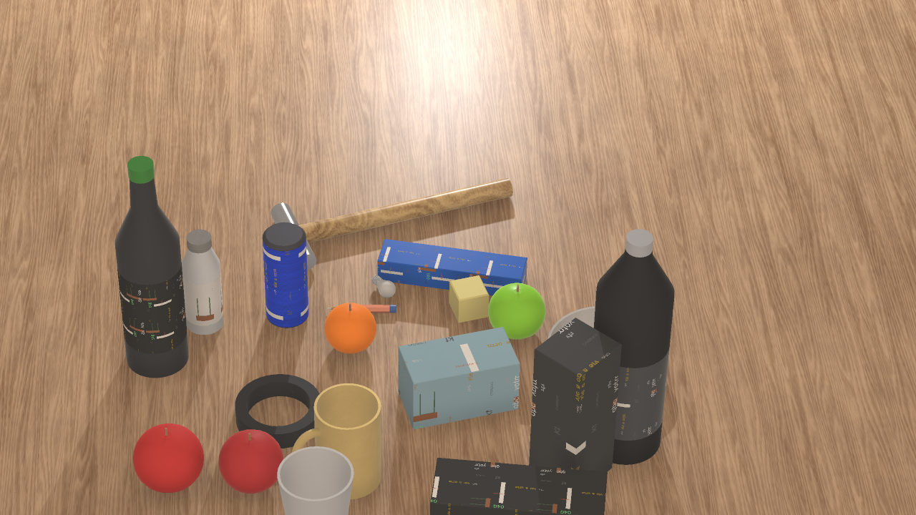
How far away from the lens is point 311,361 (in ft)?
9.768

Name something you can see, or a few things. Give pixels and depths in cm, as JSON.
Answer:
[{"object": "bottle", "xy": [642, 340], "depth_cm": 272.3}]

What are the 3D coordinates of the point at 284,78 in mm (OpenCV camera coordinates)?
(-244, -252, 3422)

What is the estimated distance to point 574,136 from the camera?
10.920 feet

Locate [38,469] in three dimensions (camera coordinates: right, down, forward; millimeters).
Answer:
(-489, 247, 2830)

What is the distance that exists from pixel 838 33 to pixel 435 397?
1.006m

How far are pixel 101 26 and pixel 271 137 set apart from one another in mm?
368

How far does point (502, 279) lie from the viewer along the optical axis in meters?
3.054

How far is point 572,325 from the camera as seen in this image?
8.986 ft

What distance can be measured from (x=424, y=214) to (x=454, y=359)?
1.175 ft

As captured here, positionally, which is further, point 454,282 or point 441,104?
point 441,104

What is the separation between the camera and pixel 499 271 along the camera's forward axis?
3059 millimetres

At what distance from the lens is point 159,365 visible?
293.8cm

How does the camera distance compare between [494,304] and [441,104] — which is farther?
[441,104]

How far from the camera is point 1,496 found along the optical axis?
9.173 ft

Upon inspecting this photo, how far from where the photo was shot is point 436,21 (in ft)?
11.595

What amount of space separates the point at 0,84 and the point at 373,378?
0.799 meters

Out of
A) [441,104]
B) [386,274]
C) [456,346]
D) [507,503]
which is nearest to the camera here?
[507,503]
